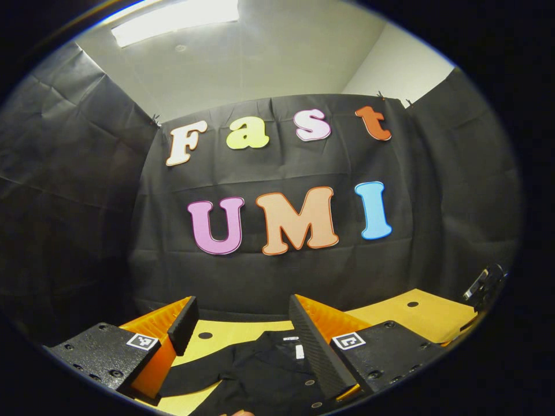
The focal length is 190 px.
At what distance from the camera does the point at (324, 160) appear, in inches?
31.1 inches.

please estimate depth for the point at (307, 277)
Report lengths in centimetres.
72.4 centimetres.

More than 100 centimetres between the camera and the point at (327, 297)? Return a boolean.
False

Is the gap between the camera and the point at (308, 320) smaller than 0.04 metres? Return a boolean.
False

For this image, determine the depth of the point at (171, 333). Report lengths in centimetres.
7.0 centimetres.

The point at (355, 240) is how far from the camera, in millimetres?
734 millimetres.

